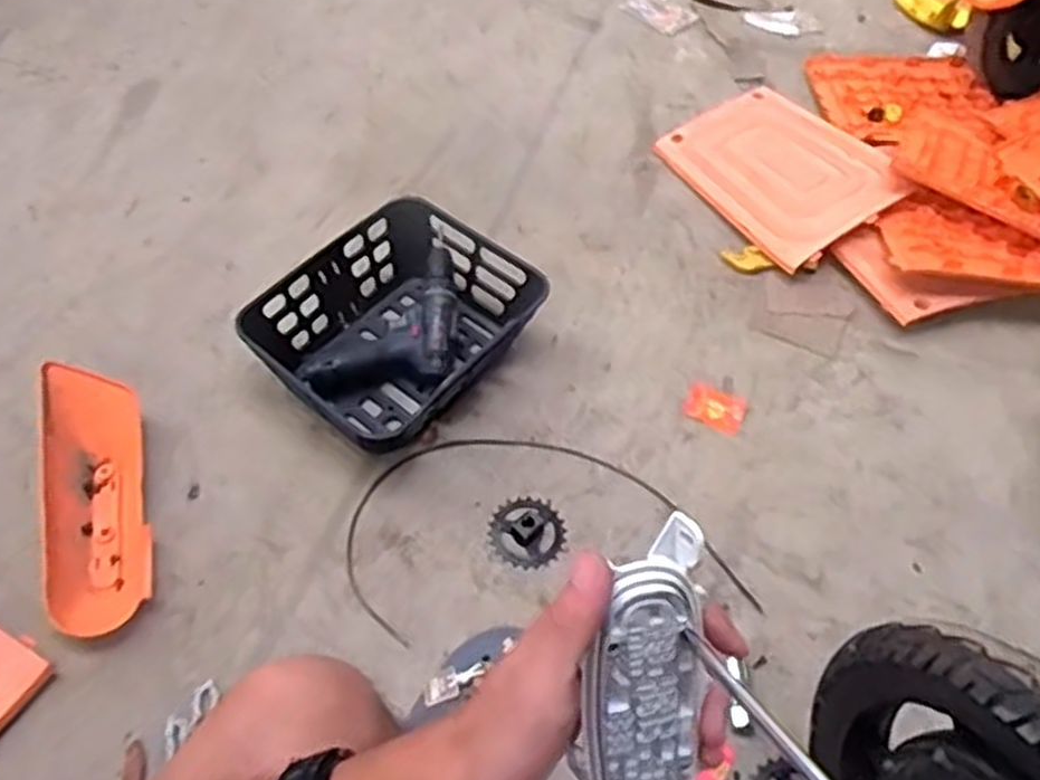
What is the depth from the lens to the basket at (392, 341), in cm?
111.5
